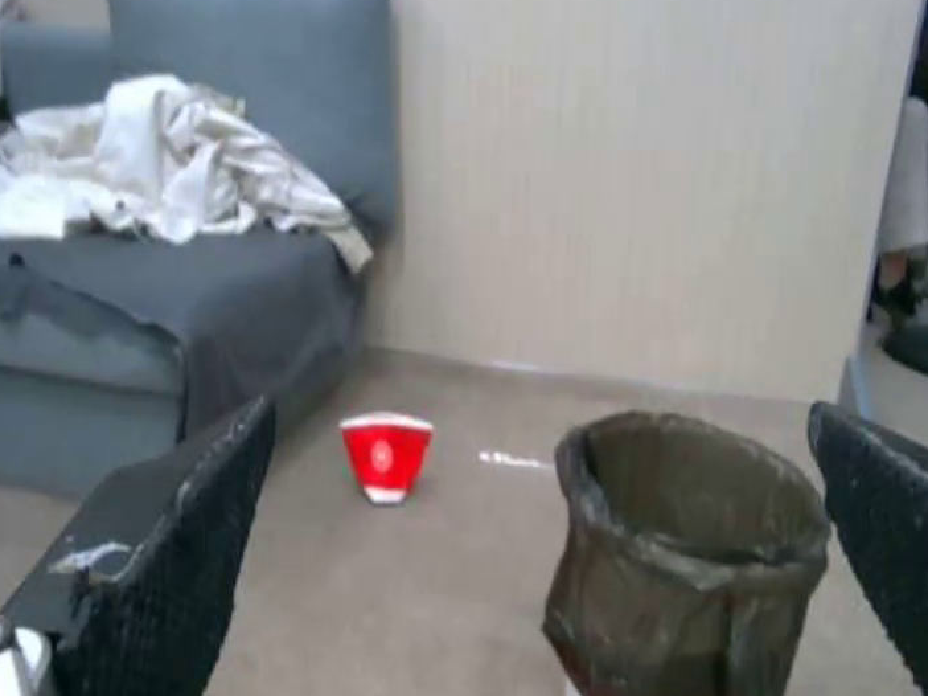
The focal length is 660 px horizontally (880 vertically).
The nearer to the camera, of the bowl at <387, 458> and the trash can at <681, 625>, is the trash can.
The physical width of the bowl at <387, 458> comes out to 123 millimeters.
